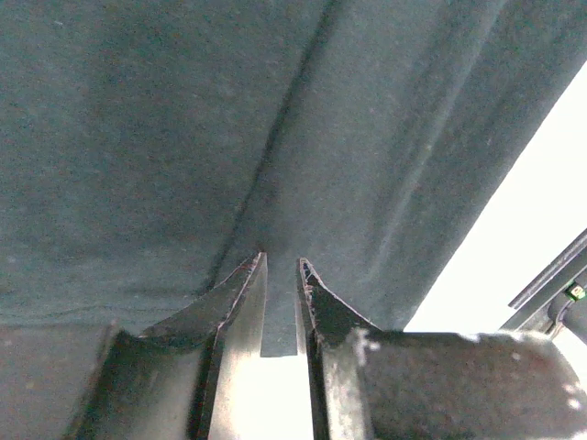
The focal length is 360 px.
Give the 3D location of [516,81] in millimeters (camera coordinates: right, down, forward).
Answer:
(84, -53, 133)

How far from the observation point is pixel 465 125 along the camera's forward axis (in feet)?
0.460

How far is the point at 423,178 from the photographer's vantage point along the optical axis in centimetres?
15.0

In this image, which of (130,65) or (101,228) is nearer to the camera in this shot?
(130,65)

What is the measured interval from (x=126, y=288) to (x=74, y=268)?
2.1 centimetres

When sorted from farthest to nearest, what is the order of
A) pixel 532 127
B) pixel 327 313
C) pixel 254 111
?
1. pixel 532 127
2. pixel 254 111
3. pixel 327 313

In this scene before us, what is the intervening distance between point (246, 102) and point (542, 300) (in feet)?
0.891

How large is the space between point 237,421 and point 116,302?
9.0 cm

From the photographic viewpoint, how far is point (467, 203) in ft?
0.519

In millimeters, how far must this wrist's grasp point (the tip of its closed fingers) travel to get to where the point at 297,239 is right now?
13

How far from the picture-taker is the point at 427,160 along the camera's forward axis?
146 millimetres

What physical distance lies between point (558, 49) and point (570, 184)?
105mm

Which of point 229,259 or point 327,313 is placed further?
point 229,259

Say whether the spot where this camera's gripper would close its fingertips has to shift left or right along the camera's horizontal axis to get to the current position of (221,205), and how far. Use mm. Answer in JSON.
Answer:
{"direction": "left", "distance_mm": 21}

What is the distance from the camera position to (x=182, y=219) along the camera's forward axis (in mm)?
135

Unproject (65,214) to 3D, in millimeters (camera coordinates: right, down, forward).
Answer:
(-77, -3, 122)

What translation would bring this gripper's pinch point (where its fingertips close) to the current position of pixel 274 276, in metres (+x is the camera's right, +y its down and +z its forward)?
(-0.003, 0.006, 0.012)

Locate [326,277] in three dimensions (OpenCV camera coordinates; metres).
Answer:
(0.017, 0.025, 0.170)

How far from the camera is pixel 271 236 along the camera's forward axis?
0.147 meters

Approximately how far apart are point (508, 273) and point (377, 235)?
0.449 feet

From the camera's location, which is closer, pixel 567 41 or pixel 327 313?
pixel 327 313

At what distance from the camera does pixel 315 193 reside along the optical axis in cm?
14.0

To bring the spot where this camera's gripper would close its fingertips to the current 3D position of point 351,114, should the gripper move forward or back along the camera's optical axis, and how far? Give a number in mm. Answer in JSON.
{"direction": "back", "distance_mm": 24}

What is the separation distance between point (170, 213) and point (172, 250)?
0.057 ft

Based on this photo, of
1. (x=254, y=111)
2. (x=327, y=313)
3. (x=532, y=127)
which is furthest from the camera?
(x=532, y=127)

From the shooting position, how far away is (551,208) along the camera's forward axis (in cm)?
21.1

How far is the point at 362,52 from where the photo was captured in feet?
0.377
